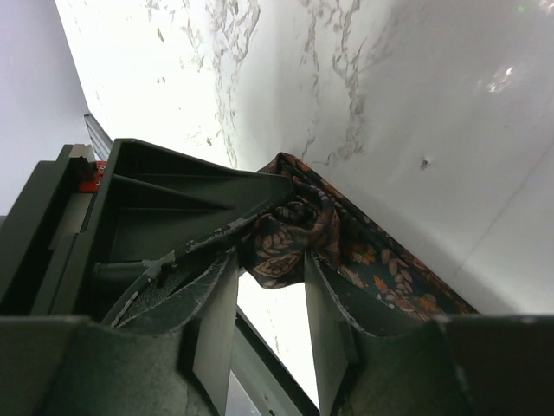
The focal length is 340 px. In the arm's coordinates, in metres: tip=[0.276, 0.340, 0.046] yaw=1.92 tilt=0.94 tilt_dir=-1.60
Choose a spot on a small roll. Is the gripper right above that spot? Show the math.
Small roll: at (299, 227)
Spot straight below the gripper: (328, 226)
Offset right in the picture ≈ 0.004 m
Offset up in the picture ≈ 0.013 m
Picture right, in the arm's axes = (cos(yaw), sin(yaw)) = (cos(1.92), sin(1.92)) = (-0.342, 0.940)
Picture up, in the arm's axes = (-sin(yaw), cos(yaw)) = (-0.940, -0.342)
Move = offset right · picture right + offset up · picture up = 0.004 · (-0.342, 0.940) + 0.013 · (-0.940, -0.342) = (-0.014, -0.001) m
Target = tip + move = (0.276, 0.340) + (-0.014, -0.001) = (0.262, 0.339) m
Distance to move = √((-0.014)² + (-0.001)²) = 0.014 m
Lined up (within 0.02 m)? 0.014 < 0.02, so yes
